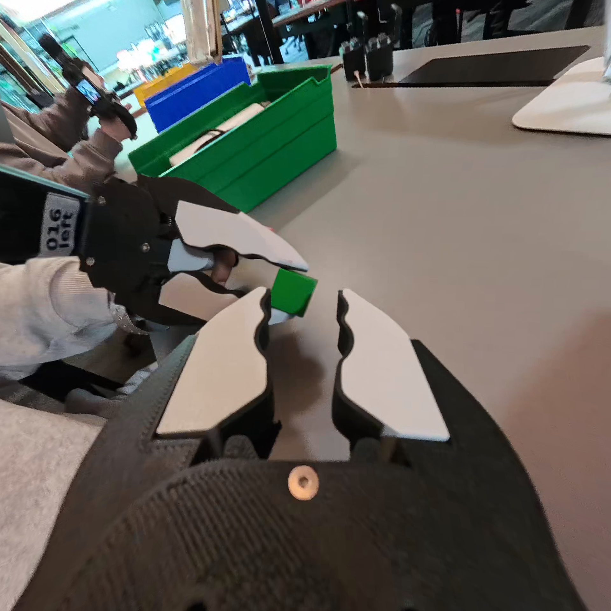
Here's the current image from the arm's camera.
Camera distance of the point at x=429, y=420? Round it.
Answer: 3 inches
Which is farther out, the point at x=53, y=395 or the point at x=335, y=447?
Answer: the point at x=53, y=395
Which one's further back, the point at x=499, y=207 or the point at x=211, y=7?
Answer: the point at x=211, y=7
